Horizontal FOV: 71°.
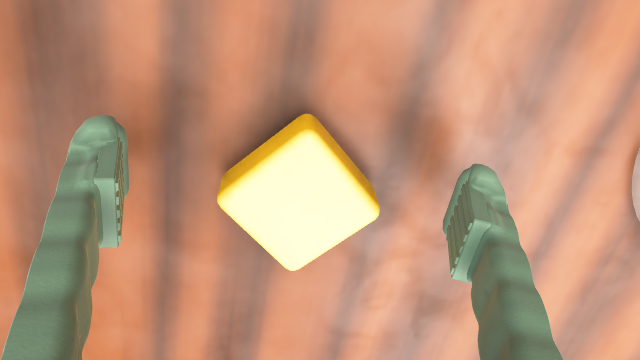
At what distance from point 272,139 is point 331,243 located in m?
0.049

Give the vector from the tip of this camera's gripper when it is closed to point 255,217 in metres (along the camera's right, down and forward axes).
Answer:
(-0.016, 0.016, 0.001)

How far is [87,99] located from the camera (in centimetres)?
17.7

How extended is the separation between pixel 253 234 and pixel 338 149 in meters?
0.049

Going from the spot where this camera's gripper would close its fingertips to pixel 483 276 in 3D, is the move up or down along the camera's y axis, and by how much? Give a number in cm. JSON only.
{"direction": "down", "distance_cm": 3.0}

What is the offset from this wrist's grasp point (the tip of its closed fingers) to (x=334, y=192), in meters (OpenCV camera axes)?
(0.015, 0.006, -0.002)

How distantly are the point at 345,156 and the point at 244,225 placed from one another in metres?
0.050

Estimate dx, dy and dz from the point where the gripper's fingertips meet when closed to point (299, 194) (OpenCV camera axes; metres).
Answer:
(0.001, 0.007, -0.003)

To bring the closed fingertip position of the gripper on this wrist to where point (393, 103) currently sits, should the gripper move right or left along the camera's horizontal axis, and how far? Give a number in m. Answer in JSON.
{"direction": "right", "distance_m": 0.040}

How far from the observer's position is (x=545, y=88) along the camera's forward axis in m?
0.185

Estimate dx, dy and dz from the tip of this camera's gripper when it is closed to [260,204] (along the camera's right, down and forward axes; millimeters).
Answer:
(-14, 11, -1)

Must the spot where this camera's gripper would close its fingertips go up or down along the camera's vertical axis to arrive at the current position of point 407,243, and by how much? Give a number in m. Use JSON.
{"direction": "down", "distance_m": 0.032}

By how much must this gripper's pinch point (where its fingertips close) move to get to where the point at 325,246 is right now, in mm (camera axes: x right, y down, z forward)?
(11, 29, 10)

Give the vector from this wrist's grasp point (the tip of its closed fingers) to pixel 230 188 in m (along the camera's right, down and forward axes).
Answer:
(-0.026, 0.005, -0.003)

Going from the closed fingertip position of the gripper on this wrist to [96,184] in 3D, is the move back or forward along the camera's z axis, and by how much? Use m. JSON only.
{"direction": "back", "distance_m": 0.048}

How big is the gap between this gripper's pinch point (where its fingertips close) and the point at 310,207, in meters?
0.013

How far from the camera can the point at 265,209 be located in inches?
6.94

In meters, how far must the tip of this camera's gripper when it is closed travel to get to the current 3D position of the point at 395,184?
0.051

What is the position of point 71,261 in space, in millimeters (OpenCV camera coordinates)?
(-55, 18, 100)

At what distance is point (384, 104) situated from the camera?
18.5 centimetres
